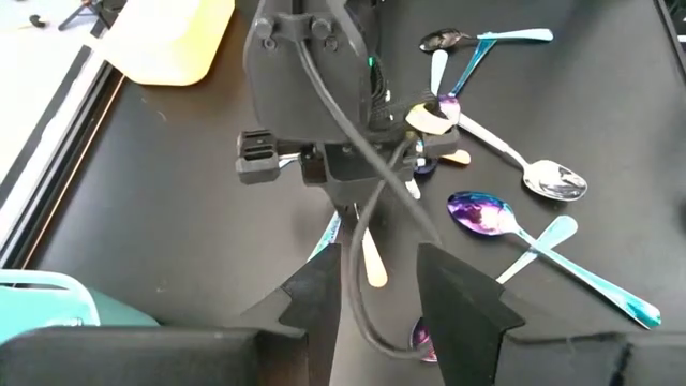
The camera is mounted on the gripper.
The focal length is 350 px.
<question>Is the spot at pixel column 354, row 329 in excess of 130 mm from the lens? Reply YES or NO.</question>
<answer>YES</answer>
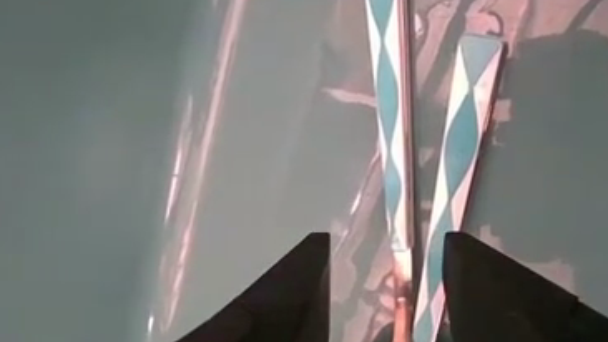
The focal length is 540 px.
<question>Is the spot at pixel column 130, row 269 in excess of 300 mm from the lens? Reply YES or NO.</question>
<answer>NO</answer>
